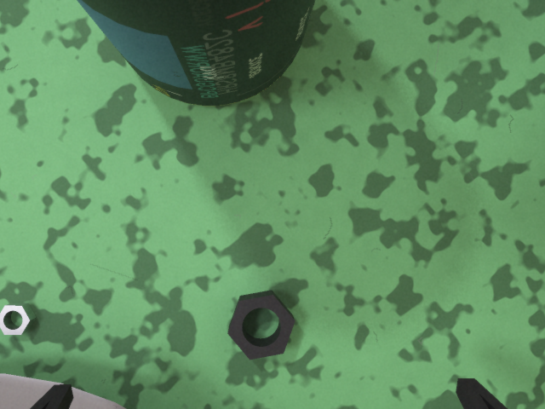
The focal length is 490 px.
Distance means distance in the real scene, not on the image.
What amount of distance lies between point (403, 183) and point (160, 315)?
0.312ft

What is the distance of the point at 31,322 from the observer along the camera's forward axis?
161mm

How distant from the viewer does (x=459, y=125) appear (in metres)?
0.17

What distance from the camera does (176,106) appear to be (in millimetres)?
167

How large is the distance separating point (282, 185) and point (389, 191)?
0.04m

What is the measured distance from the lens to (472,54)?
17.2cm

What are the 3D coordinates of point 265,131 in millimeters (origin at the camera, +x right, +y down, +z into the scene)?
(-3, -25, 169)

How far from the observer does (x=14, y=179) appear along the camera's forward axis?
16.4cm

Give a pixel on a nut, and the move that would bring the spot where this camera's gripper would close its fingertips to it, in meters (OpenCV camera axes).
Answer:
(266, 343), offset (0.000, -0.003, 0.032)

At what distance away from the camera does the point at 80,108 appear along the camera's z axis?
6.53 inches

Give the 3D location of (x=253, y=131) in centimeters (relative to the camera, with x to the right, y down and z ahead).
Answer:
(-0.7, -2.5, 16.8)

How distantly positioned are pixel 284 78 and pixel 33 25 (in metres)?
0.09

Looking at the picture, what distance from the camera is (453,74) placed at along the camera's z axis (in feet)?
0.56

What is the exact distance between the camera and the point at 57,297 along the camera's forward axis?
0.540 feet

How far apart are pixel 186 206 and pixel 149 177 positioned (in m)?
0.02
